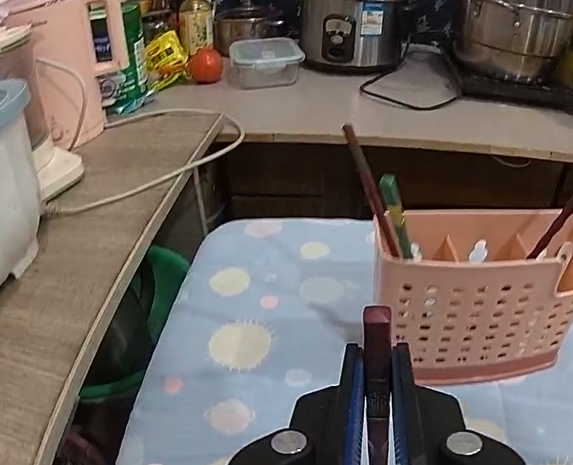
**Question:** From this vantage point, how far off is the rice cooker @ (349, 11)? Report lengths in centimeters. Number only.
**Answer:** 85.2

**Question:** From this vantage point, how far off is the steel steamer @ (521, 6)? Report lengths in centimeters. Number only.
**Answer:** 69.9

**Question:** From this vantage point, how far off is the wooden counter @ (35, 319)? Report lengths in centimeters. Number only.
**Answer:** 37.3

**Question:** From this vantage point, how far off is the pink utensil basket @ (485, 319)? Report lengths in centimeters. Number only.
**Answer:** 31.7

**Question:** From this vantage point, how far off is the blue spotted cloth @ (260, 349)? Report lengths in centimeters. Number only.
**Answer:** 42.2

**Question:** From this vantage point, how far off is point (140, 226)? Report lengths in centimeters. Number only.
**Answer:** 48.2

